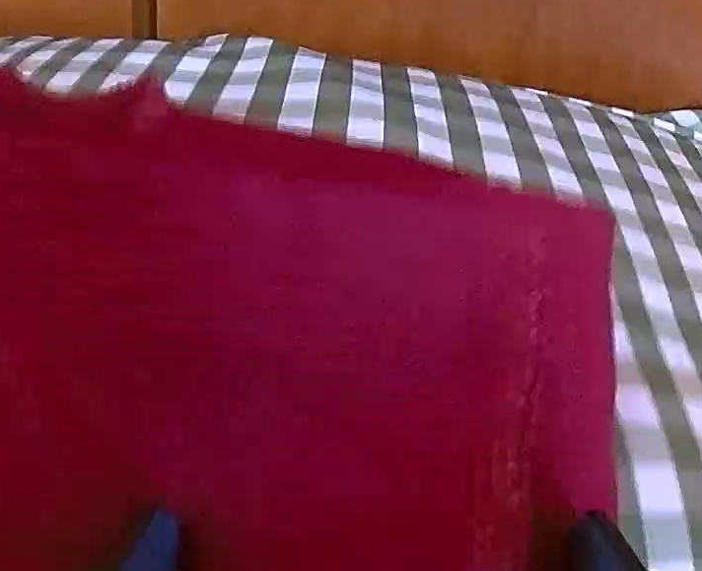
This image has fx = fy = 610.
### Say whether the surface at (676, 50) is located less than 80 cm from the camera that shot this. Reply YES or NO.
YES.

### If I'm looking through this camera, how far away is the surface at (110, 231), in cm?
15.4 cm.

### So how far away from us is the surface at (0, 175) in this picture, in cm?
16.4 cm.

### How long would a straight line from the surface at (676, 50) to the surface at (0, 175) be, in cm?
38.9 cm.

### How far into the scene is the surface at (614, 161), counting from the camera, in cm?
27.9 cm.

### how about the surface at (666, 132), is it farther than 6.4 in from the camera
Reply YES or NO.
YES.

